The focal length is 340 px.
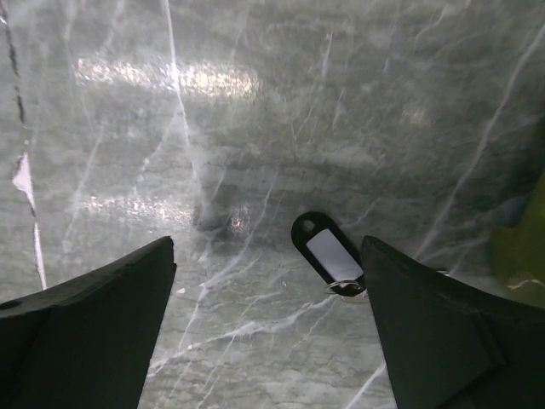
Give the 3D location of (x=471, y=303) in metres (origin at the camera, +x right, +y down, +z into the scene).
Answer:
(0.043, 0.023, 0.075)

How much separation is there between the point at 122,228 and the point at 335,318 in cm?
12.0

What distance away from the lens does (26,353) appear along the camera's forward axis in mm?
63

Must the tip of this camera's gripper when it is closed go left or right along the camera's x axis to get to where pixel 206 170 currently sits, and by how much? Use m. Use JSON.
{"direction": "left", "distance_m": 0.029}

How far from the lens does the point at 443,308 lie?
7.5 centimetres

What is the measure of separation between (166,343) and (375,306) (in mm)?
126

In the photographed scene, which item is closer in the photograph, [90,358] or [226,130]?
[90,358]

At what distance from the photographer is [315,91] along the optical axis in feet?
0.465

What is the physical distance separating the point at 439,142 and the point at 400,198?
0.029 metres

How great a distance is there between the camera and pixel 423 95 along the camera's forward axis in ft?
0.455

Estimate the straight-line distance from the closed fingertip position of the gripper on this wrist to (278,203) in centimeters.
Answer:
2.1

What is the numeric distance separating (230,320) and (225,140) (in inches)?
3.87

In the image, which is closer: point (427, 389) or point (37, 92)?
point (427, 389)

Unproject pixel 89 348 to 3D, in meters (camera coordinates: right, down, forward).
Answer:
(-0.047, 0.036, 0.083)

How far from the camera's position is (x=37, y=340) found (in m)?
0.065

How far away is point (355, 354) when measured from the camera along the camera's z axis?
18.3cm

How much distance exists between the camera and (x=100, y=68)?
5.74 inches

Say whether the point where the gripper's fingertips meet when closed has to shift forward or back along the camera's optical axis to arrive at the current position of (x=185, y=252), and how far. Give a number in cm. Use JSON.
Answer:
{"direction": "forward", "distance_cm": 2.3}

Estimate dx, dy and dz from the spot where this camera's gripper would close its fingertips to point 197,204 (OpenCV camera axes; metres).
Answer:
(-0.034, -0.017, 0.014)

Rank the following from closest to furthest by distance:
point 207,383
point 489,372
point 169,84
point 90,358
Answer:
point 489,372 → point 90,358 → point 169,84 → point 207,383

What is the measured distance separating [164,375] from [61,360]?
14.6 centimetres

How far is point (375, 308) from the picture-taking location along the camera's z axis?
5.09 inches

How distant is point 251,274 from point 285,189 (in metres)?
0.049

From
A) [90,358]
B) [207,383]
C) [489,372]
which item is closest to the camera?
[489,372]

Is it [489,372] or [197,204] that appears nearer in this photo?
[489,372]

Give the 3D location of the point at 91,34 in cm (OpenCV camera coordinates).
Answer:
(-8.0, -7.2, 14.2)

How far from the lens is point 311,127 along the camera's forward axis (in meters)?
0.147
